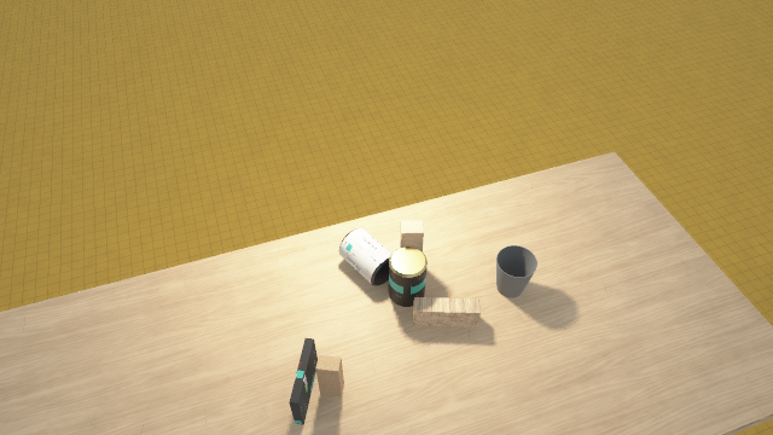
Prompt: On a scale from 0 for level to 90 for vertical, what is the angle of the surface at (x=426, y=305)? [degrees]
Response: 1

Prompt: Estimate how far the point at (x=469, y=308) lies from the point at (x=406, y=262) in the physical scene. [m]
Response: 0.15

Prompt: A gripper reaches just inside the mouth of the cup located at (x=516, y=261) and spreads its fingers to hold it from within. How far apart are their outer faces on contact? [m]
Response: 0.08

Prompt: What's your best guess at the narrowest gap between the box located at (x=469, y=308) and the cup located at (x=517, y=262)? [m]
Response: 0.06

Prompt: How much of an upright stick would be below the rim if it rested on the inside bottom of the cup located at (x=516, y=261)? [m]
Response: 0.08

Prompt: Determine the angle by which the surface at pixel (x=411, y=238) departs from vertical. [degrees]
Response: 2

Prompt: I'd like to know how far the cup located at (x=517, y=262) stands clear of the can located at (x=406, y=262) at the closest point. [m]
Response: 0.14

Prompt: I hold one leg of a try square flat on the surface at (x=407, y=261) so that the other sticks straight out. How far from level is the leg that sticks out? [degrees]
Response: 90

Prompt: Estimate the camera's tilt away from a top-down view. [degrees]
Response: 41

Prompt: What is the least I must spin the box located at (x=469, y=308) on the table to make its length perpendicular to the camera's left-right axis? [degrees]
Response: 88

